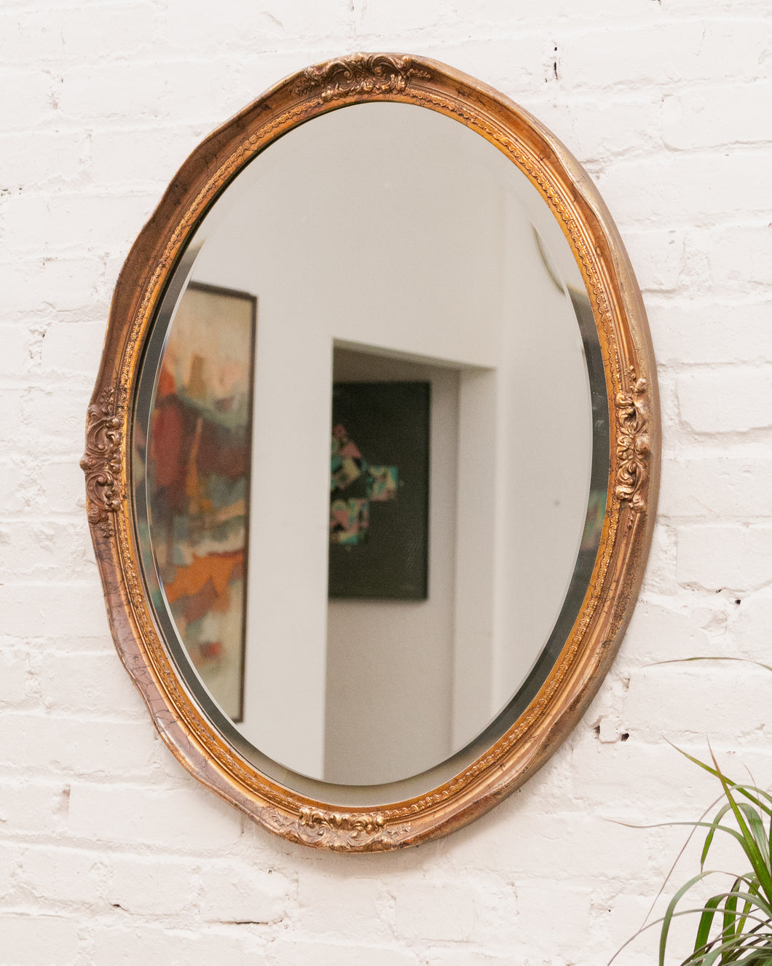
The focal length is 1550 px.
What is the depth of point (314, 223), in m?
1.540
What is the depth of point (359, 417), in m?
1.506
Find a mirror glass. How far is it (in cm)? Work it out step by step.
Pixel: (368, 450)
Endpoints: (354, 803), (392, 103)
Size in pixels = sqrt((392 - 354)**2 + (803 - 103)**2) = 701 px
True size ~ 68.0 cm
Depth = focal length * true size / size in pixels = 1550 * 68.0 / 701 = 150.4 cm
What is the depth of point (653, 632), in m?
1.443
